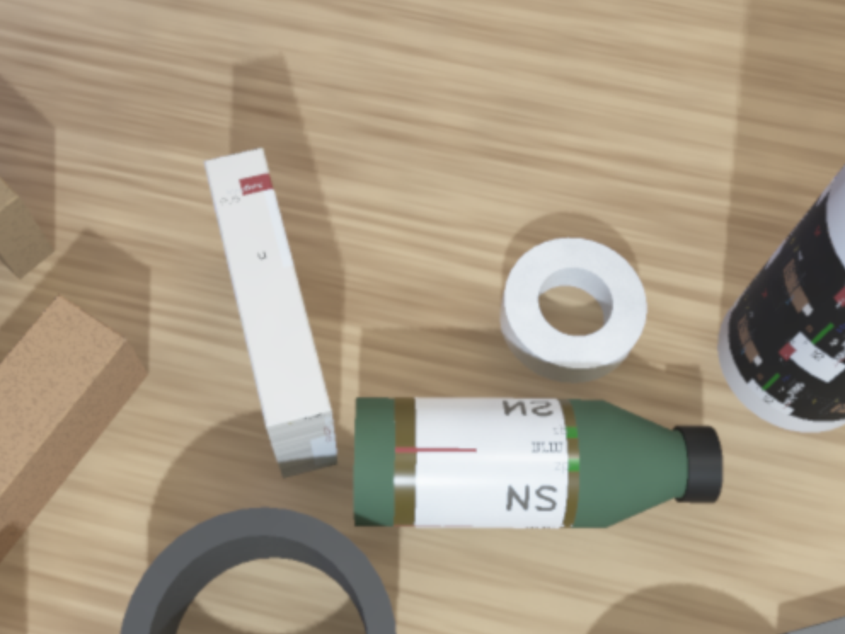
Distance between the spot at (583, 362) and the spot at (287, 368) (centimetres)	13.2 cm
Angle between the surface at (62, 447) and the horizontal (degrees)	90 deg
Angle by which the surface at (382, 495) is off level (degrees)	45 deg
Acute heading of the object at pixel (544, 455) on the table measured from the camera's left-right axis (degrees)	0 deg
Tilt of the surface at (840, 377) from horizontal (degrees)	90 deg
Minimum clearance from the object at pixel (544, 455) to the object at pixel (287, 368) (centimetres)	0.8 cm
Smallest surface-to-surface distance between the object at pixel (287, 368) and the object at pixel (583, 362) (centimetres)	8.4 cm
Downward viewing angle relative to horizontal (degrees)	68 deg
